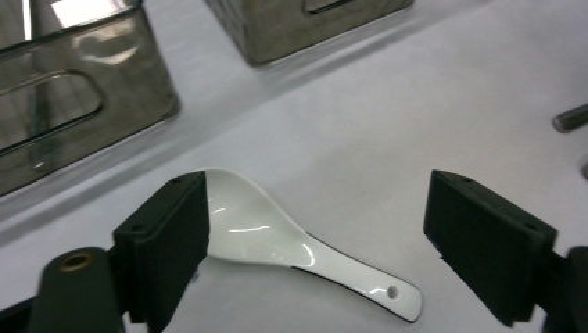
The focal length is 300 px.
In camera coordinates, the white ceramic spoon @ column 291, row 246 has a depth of 15.6 cm.
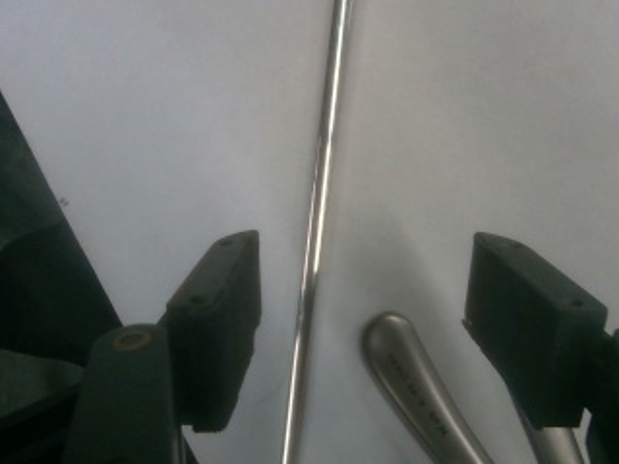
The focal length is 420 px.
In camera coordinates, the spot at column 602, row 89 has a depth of 13.1 cm.
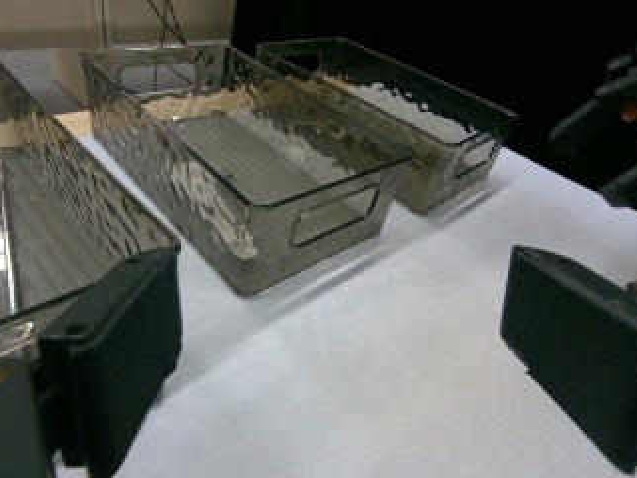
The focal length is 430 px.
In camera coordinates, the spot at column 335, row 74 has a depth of 59.9 cm.
